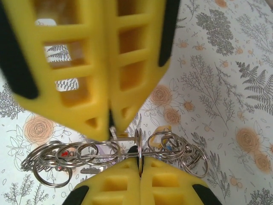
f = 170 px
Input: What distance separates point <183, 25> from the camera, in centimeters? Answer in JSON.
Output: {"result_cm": 35.8}
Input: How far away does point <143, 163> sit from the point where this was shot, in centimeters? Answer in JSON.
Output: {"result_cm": 8.1}
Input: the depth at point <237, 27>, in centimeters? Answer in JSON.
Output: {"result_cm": 38.7}
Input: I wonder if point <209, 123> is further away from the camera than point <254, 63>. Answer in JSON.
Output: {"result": false}
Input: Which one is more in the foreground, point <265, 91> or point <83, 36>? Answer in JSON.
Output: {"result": "point <83, 36>"}
